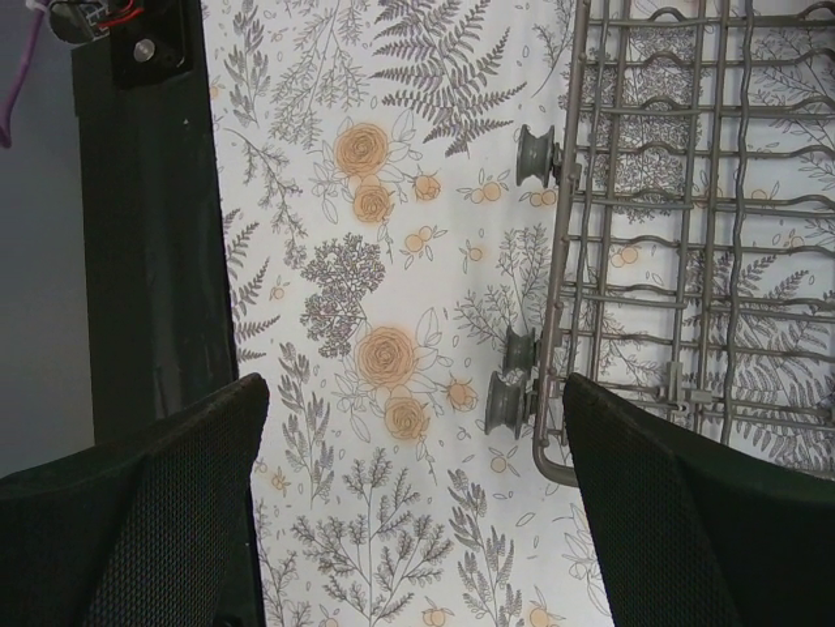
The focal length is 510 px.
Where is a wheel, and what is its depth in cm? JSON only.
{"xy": [505, 397], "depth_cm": 22.4}
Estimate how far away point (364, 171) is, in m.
0.36
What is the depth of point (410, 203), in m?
0.35
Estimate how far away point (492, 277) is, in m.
0.33
